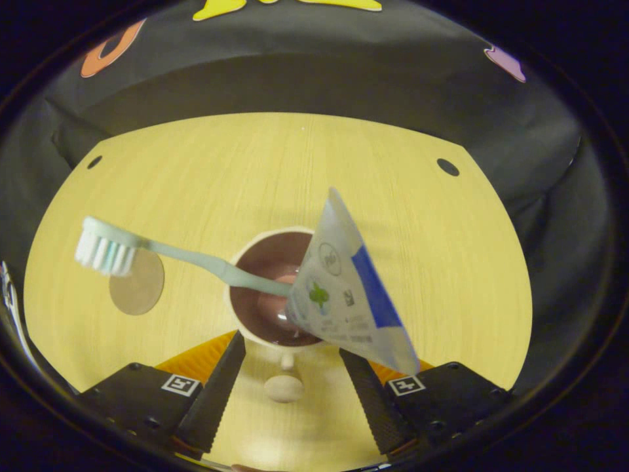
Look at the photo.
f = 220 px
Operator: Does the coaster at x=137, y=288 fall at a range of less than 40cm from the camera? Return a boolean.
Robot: true
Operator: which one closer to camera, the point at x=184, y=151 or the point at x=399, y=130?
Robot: the point at x=184, y=151
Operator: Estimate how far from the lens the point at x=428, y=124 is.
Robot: 36.5cm
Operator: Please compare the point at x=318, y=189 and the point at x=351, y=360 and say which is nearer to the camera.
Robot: the point at x=351, y=360
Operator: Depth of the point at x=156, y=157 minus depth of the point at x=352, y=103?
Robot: -6.5cm
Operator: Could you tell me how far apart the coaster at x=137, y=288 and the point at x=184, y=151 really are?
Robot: 27.0cm
